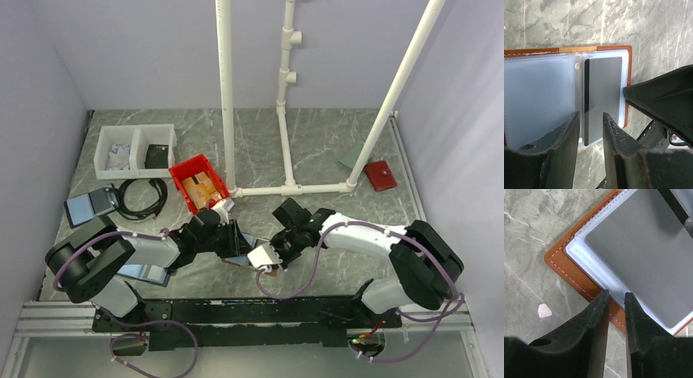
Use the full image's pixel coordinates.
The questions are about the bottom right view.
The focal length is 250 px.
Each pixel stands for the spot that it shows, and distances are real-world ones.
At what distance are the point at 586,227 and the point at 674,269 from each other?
0.061m

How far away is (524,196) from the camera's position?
13.5 centimetres

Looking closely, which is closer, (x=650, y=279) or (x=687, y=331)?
(x=650, y=279)

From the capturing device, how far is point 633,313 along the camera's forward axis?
106mm

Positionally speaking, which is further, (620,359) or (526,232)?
(620,359)

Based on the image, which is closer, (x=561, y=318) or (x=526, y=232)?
(x=526, y=232)

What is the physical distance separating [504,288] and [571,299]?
4.0 centimetres

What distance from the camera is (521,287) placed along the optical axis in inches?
6.10

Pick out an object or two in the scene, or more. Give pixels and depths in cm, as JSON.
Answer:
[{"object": "grey card", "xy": [652, 262], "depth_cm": 15.1}]

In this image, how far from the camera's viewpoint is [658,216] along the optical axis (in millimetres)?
141

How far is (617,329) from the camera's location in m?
0.173

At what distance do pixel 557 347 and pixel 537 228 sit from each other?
3.54 inches

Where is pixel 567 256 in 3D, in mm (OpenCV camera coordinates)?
(-18, -16, 148)

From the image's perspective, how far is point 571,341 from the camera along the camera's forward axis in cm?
7.8

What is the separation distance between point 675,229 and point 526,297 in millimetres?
100

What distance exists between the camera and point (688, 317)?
16.7 cm

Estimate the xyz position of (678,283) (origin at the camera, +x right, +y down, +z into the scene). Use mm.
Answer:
(52, 0, 157)

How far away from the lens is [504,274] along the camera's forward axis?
5.94 inches
